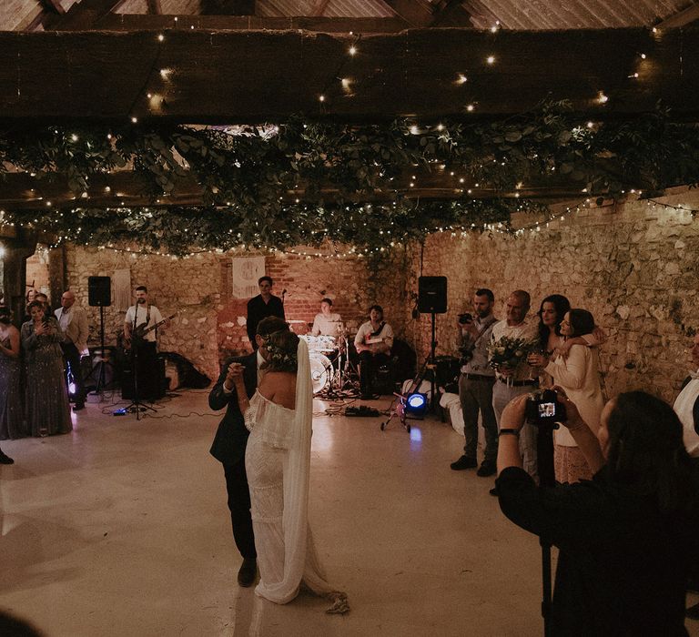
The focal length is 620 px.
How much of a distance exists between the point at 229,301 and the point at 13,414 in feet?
16.5

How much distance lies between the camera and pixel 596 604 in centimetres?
156

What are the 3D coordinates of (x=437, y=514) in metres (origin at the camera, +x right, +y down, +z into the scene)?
(0.67, 1.51, 4.74)

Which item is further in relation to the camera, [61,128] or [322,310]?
[322,310]

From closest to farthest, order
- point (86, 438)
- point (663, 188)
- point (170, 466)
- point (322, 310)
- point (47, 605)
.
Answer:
point (47, 605) → point (663, 188) → point (170, 466) → point (86, 438) → point (322, 310)

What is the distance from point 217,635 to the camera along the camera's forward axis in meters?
3.12

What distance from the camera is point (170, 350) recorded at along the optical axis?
11.5 metres

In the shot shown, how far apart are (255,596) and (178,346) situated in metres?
8.56

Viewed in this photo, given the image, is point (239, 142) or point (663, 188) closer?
point (239, 142)

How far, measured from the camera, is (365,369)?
985 cm

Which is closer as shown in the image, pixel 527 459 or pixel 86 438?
pixel 527 459

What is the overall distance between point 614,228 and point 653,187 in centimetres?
114

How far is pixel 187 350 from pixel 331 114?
8.87 m

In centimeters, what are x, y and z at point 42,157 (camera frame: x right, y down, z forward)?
(-180, -94, 363)

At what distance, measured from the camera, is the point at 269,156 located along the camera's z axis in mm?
4270

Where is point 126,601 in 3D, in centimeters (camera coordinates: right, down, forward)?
(-125, 159, 346)

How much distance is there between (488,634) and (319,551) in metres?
1.34

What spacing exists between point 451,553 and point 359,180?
254 cm

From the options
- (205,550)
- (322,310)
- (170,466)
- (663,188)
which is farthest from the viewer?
(322,310)

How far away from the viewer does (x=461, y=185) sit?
6.58 m

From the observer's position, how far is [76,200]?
23.2ft

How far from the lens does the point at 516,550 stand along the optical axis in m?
4.10

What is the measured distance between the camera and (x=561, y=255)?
7.11m
